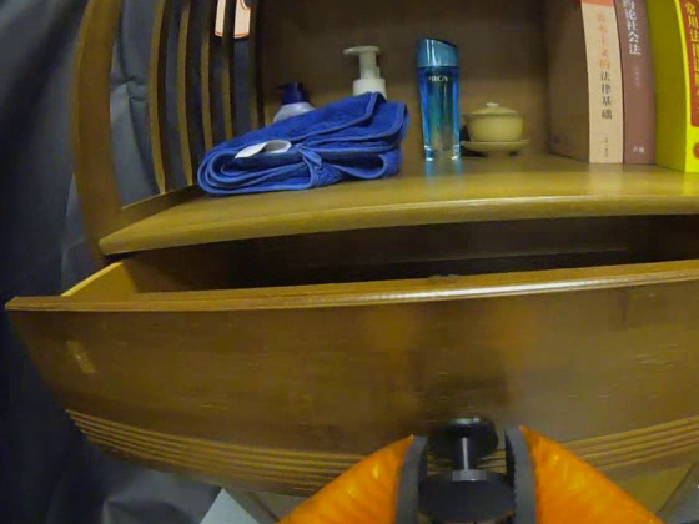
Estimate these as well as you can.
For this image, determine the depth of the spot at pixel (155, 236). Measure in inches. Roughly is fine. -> 11 in
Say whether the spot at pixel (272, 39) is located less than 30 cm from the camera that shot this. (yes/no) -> No
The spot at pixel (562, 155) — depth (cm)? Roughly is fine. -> 46 cm
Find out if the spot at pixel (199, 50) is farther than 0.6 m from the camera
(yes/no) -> No
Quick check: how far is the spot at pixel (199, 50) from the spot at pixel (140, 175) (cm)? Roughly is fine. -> 20 cm
